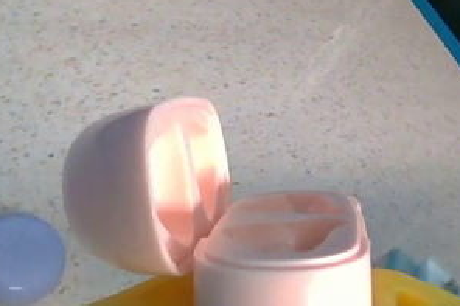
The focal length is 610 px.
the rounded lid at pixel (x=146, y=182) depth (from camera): 72 millimetres
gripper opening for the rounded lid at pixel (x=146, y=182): 25 millimetres
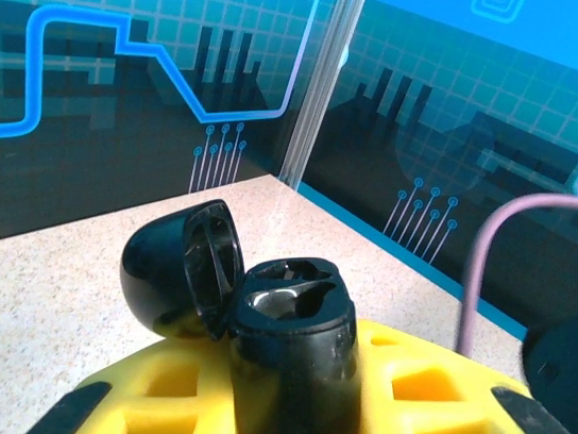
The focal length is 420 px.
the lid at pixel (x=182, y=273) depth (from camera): 69 millimetres
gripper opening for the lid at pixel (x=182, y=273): 26 millimetres
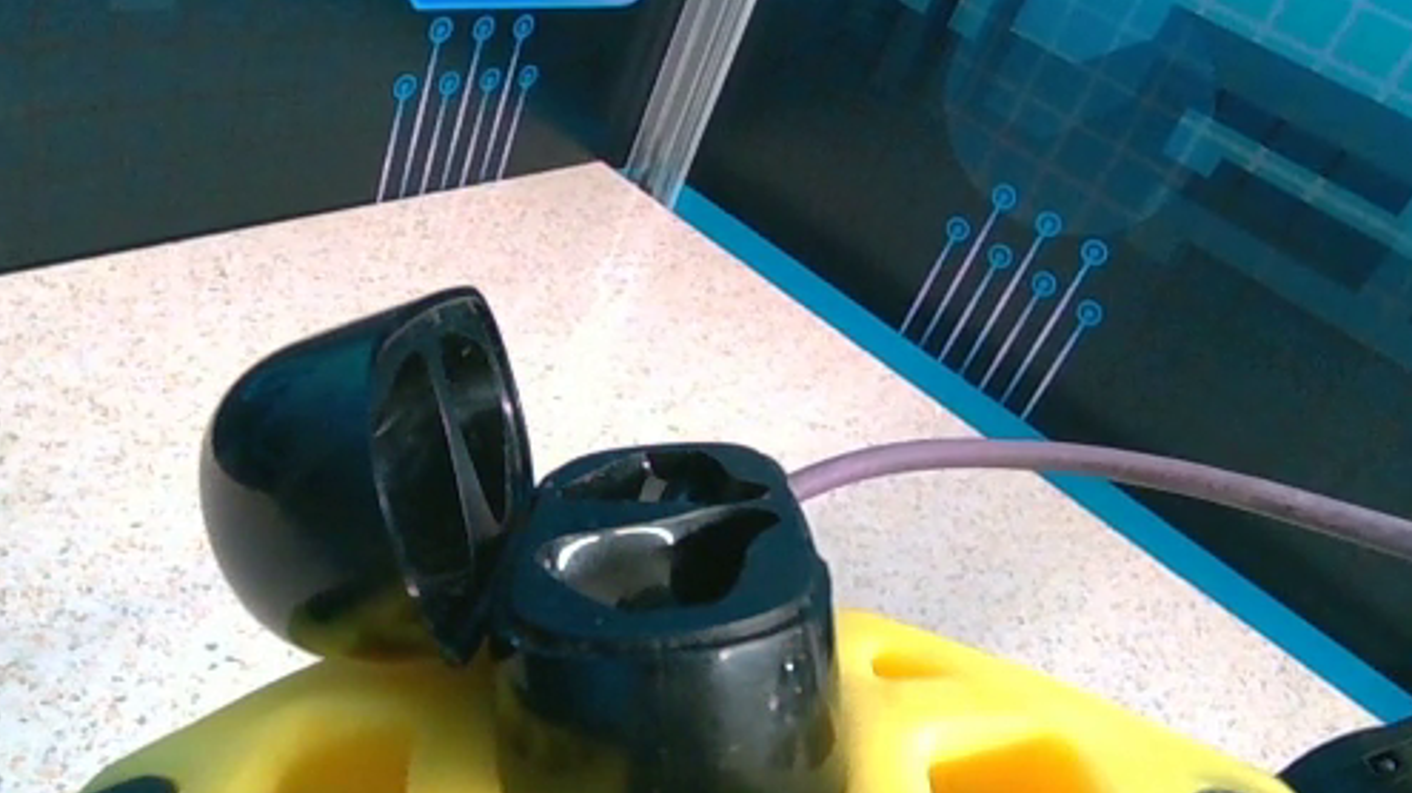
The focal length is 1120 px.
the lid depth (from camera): 68 millimetres
